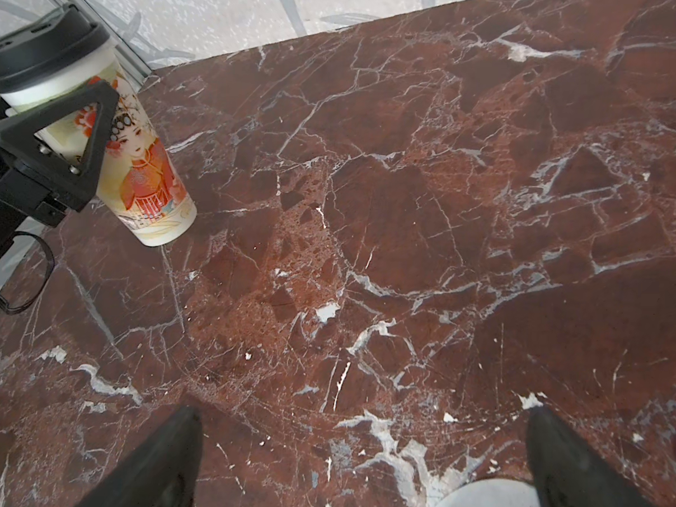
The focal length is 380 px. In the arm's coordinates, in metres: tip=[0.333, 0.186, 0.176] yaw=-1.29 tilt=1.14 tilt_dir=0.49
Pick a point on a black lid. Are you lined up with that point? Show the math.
Black lid: pixel (23, 57)
Where the gripper would land, going straight down: (479, 471)
Gap right in the picture: about -0.225 m
Gap up in the picture: about 0.208 m
Picture right, in the arm's axes = (cos(yaw), sin(yaw)) = (cos(-1.29), sin(-1.29)) = (0.277, -0.961)
Picture up, in the arm's axes = (-sin(yaw), cos(yaw)) = (0.961, 0.277)
Move = gap right * picture right + gap up * picture up = -0.225 * (0.277, -0.961) + 0.208 * (0.961, 0.277) = (0.138, 0.274) m
Target = tip + move = (0.333, 0.186) + (0.138, 0.274) = (0.471, 0.460) m
Distance to move = sqrt(0.138^2 + 0.274^2) = 0.307 m
Lined up (within 0.02 m)? 0.307 >= 0.02, so no
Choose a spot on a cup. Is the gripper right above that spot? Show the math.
Cup: pixel (57, 55)
Where the gripper would land, going straight down: (479, 471)
Gap right in the picture: about -0.212 m
Gap up in the picture: about 0.216 m
Picture right, in the arm's axes = (cos(yaw), sin(yaw)) = (cos(-1.29), sin(-1.29)) = (0.277, -0.961)
Picture up, in the arm's axes = (-sin(yaw), cos(yaw)) = (0.961, 0.277)
Move = gap right * picture right + gap up * picture up = -0.212 * (0.277, -0.961) + 0.216 * (0.961, 0.277) = (0.149, 0.264) m
Target = tip + move = (0.333, 0.186) + (0.149, 0.264) = (0.482, 0.450) m
Distance to move = sqrt(0.149^2 + 0.264^2) = 0.303 m
Lined up (within 0.02 m)? 0.303 >= 0.02, so no
